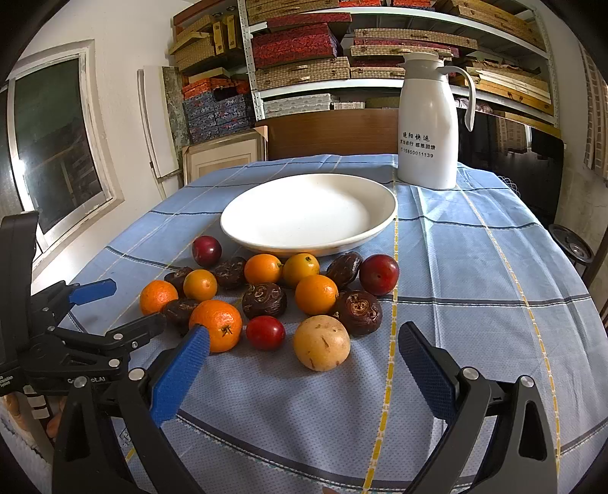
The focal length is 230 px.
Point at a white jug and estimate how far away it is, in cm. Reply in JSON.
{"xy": [427, 136], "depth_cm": 36.6}
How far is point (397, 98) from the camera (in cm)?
99.1
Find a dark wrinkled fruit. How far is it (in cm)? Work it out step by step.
Position in the image: (265, 299)
Opposite edges: (242, 302), (286, 298)
Span in the image = √((286 − 242)² + (302 − 298)²) = 44 px
True span ≈ 4.1 cm
Distance = focal length × true span / span in the image = 230 × 4.1 / 44 = 21.4 cm
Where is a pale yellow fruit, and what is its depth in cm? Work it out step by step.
Position in the image: (322, 342)
Opposite edges: (296, 355), (346, 330)
Span in the image = √((346 − 296)² + (355 − 330)²) = 56 px
True span ≈ 4.0 cm
Distance = focal length × true span / span in the image = 230 × 4.0 / 56 = 16.4 cm
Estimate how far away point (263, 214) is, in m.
0.381
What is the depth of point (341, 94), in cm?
110.8
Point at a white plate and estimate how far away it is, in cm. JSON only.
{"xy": [317, 213], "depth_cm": 36.1}
